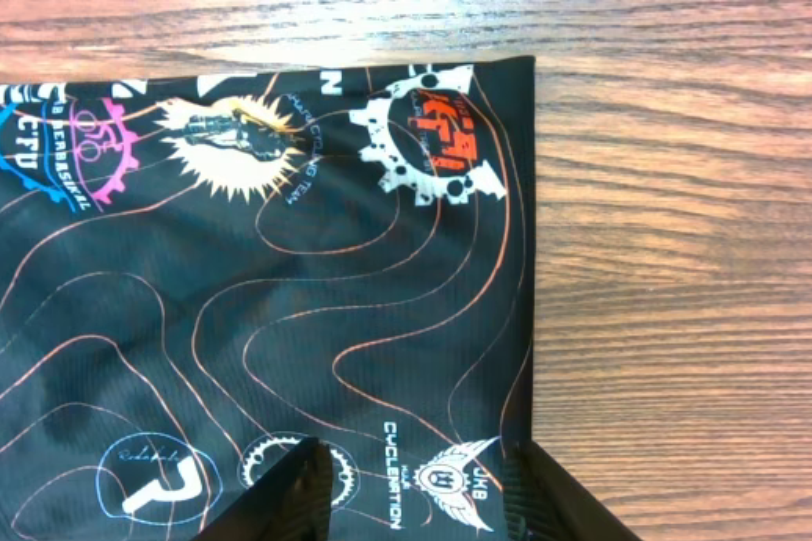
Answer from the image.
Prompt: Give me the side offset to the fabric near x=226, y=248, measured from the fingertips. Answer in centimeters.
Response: left 6.3

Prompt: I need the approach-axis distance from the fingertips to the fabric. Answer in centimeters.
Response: 8.5

